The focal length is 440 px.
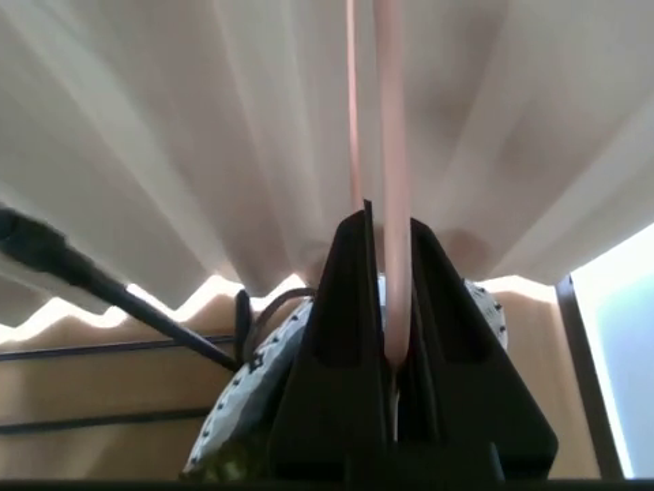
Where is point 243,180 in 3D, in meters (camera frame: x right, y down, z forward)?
(-0.114, -0.090, 0.620)

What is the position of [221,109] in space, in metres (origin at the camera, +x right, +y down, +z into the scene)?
(-0.112, -0.145, 0.480)

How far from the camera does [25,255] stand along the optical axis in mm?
313

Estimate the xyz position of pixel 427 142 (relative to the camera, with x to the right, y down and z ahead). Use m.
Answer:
(0.126, -0.128, 0.545)

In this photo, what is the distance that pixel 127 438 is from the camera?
1026mm

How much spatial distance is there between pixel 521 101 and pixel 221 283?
2.798 feet

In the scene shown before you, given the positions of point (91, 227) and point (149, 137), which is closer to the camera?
point (149, 137)

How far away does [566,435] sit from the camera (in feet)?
3.368

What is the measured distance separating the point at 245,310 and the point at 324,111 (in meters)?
0.735

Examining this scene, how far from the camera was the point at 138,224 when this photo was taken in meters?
0.753

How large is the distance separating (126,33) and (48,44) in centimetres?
7.9

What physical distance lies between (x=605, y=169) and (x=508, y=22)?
374 mm

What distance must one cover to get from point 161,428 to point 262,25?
95.0 centimetres

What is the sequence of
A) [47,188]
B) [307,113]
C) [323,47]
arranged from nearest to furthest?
1. [323,47]
2. [307,113]
3. [47,188]

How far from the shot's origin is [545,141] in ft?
1.812

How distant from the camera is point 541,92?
1.522 ft

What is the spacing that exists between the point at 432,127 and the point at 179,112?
0.284m

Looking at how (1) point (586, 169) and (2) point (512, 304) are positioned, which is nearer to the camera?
(1) point (586, 169)

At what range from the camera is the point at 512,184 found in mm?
656

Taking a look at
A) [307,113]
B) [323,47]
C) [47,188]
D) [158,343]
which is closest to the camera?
[323,47]

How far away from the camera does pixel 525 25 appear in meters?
0.381

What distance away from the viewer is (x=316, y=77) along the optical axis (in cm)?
43.2

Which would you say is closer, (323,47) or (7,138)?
(323,47)
